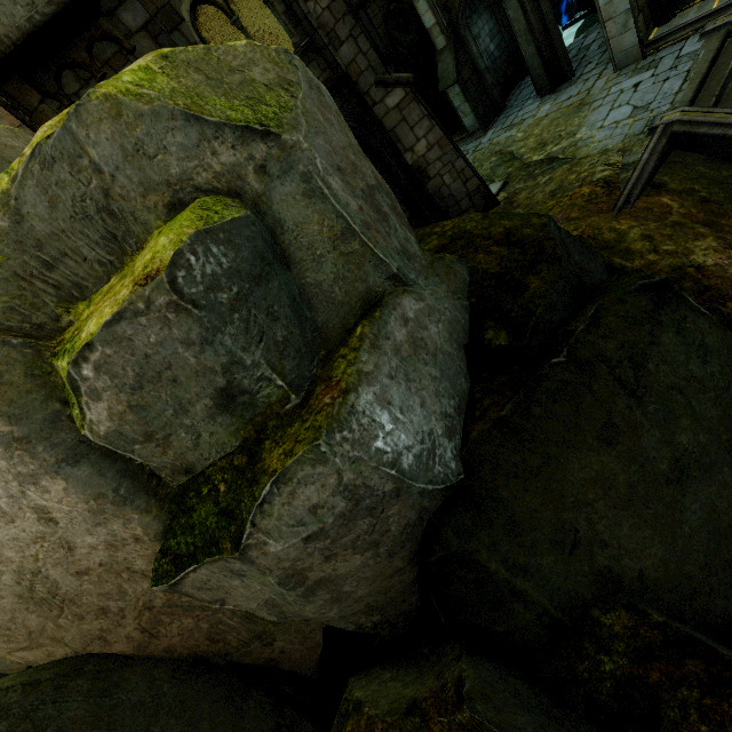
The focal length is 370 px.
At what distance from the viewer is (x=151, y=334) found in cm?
242

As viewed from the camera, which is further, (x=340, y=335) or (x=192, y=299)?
(x=340, y=335)

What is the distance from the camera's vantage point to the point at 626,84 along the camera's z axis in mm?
11039

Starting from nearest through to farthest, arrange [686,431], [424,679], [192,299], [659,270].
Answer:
[192,299]
[424,679]
[686,431]
[659,270]

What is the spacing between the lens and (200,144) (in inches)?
110

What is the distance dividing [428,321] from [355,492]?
173 centimetres

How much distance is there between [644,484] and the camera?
129 inches

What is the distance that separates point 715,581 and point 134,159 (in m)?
6.06

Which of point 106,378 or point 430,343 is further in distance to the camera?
point 430,343

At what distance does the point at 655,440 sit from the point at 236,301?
3.83m

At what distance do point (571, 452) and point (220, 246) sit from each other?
3.27m

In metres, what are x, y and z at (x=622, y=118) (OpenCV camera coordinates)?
(7.13, -6.88, 10.16)

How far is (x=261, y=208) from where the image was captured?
3.02 meters

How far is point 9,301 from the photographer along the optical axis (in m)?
2.86

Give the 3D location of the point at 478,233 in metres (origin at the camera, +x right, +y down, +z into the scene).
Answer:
(1.39, -1.63, 4.52)

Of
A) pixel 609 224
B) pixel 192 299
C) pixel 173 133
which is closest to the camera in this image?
pixel 192 299

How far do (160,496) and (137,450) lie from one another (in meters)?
0.54

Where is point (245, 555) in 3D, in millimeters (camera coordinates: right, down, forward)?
(-811, 1273, 2461)

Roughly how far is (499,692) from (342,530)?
5.14 ft

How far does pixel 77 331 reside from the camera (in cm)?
279

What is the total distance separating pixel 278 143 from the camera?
291 centimetres

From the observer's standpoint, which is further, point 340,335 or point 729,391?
point 729,391

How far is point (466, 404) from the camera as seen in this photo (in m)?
3.43
